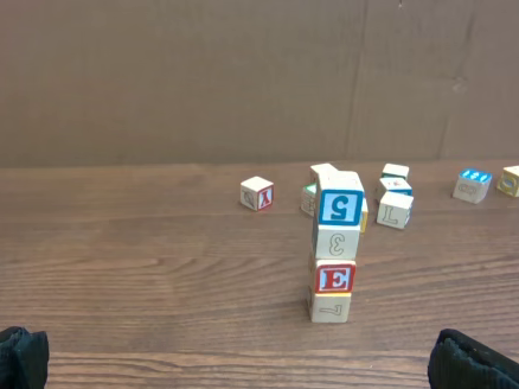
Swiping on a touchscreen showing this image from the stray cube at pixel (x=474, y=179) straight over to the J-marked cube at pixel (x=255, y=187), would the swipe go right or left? Left
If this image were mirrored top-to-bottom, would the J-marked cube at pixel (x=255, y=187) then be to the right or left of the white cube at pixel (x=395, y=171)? Left
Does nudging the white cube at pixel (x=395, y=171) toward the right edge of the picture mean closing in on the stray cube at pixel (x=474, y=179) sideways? Yes
